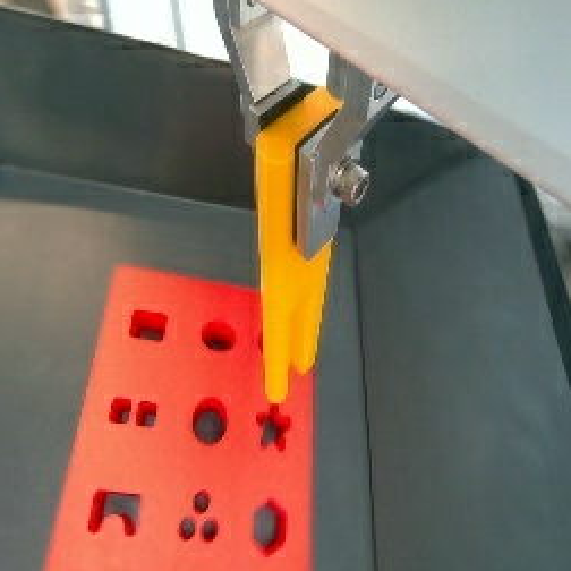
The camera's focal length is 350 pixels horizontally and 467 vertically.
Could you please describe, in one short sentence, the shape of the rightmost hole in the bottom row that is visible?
It is an elongated hexagon.
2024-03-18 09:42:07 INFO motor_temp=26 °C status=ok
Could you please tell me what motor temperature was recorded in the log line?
26 °C
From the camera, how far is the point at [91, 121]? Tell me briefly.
41.5cm, roughly.
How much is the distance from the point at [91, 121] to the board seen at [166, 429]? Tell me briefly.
Roughly 28.8cm.
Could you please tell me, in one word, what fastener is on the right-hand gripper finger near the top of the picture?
Bolt
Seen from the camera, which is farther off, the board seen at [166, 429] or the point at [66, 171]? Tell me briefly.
The point at [66, 171] is deeper.
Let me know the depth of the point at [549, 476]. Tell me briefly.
It's about 32.5cm away.
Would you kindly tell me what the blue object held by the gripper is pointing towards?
The held object is yellow, not blue; it points down towards the panel with holes.
